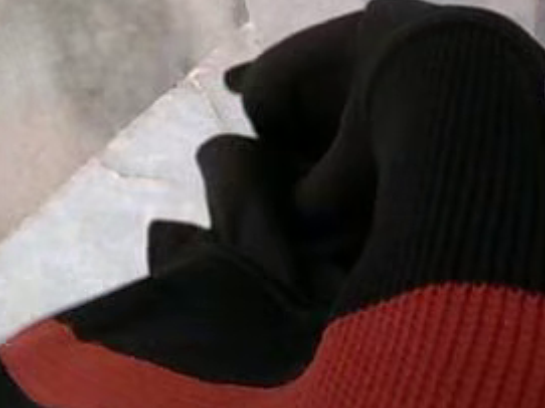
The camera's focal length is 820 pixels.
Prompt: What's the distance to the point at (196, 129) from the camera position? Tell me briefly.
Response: It's roughly 649 mm from the lens.

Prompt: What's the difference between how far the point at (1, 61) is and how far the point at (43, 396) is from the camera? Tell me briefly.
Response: It's 565 mm farther away.

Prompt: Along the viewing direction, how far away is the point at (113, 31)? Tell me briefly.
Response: Its depth is about 652 mm.

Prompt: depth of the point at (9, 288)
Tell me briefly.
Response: 658 mm or so.

